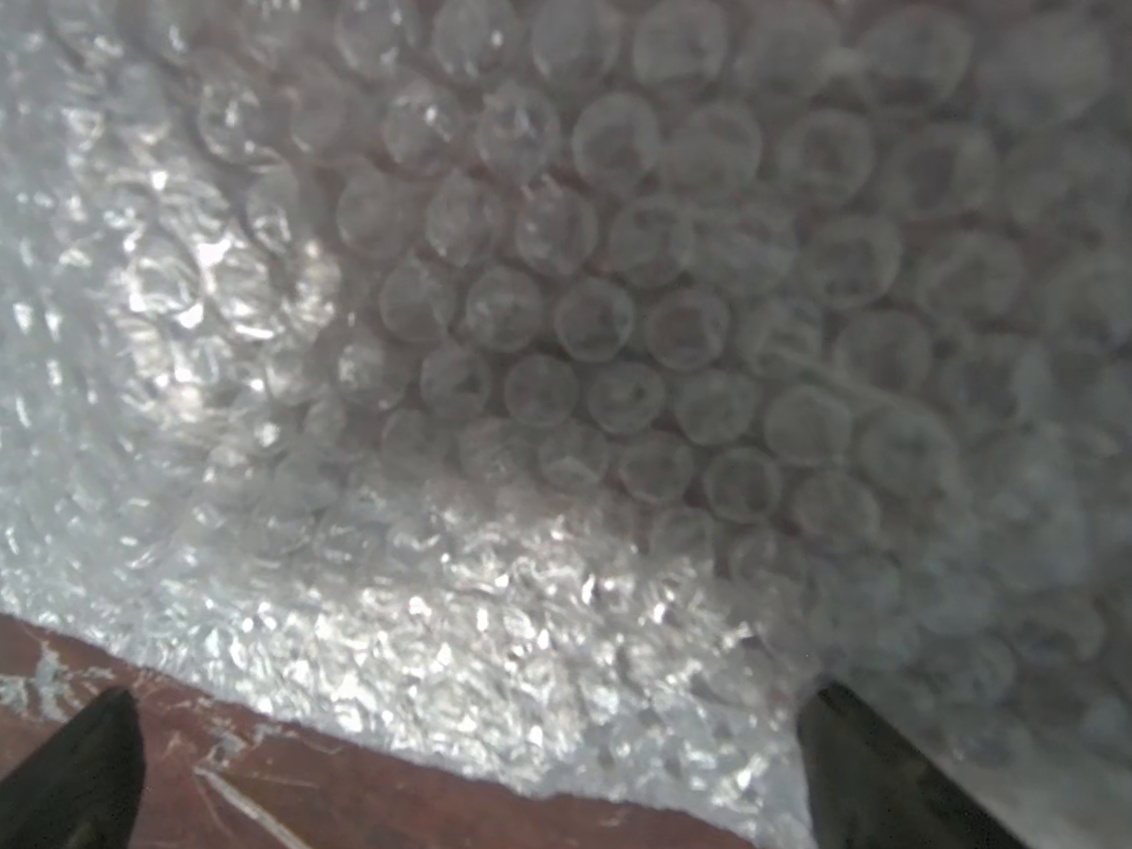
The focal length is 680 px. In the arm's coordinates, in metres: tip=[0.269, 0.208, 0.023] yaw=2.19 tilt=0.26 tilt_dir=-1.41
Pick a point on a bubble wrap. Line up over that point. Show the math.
Bubble wrap: pixel (526, 245)
Going straight down, the gripper lands at: (491, 647)
Gap right in the image: about 0.003 m
Gap up in the image: about 0.061 m
Image right, in the arm's axes = (cos(yaw), sin(yaw)) = (cos(2.19), sin(2.19)) = (-0.580, 0.814)
Image up, in the arm's axes = (-sin(yaw), cos(yaw)) = (-0.814, -0.580)
Move = gap right * image right + gap up * image up = 0.003 * (-0.580, 0.814) + 0.061 * (-0.814, -0.580) = (-0.051, -0.033) m
New position = tip + move = (0.269, 0.208) + (-0.051, -0.033) = (0.218, 0.175) m
Distance to move = sqrt((-0.051)^2 + (-0.033)^2) = 0.061 m
Lined up already (within 0.02 m)? 0.061 >= 0.02, so no
